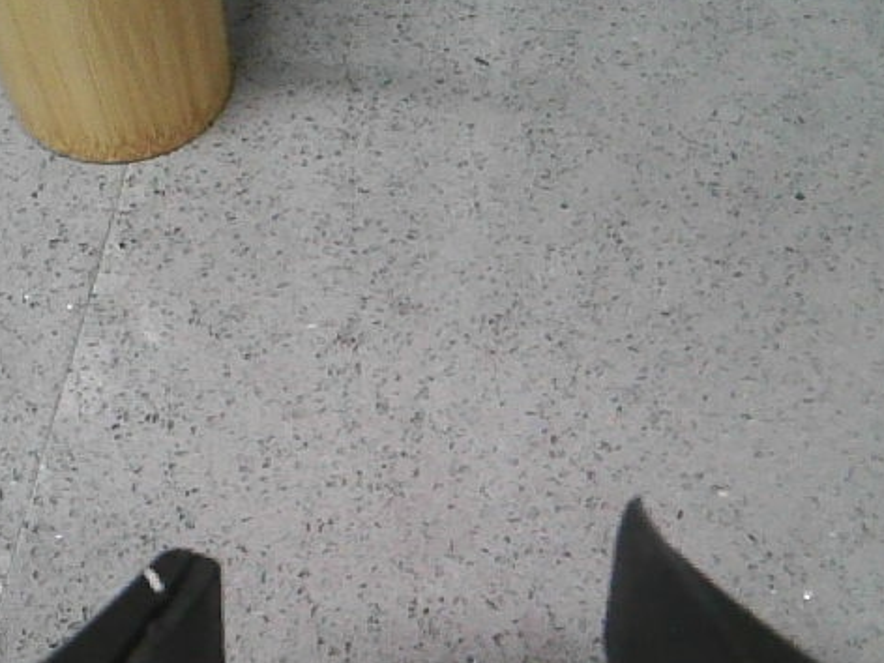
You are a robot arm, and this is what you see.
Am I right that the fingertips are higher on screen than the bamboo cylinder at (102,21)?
No.

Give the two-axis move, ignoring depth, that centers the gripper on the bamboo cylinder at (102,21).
I'd say 91 mm to the left and 67 mm up.

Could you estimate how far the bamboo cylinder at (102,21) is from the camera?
Approximately 275 mm.

